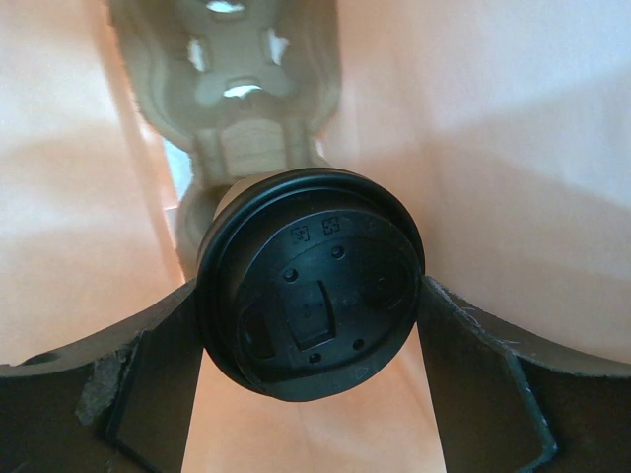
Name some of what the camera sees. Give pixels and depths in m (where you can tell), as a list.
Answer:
- tan cup [235,191]
- round black lid [311,287]: 0.120 m
- orange paper bag [513,148]
- tan moulded pulp holder [237,99]

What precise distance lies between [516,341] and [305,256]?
0.061 metres

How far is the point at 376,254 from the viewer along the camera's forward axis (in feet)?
0.404

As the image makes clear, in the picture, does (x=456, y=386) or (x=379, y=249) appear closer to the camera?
(x=456, y=386)

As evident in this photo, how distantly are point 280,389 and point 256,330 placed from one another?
0.079 ft

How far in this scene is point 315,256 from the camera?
0.385ft

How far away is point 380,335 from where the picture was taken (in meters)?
0.131

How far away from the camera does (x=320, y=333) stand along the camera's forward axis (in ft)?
0.408

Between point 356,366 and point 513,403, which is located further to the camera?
point 356,366

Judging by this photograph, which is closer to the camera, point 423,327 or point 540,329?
point 423,327

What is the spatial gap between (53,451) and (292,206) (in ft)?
0.270

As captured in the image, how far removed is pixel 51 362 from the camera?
0.069 meters

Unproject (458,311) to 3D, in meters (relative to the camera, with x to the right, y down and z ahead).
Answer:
(0.038, 0.020, 0.103)

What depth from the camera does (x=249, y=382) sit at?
0.422 ft

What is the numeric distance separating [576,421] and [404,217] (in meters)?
0.092

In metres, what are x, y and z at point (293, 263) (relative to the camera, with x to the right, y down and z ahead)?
(-0.008, 0.008, 0.116)

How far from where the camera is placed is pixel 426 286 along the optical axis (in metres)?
0.131

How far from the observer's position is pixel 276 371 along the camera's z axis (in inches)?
4.83
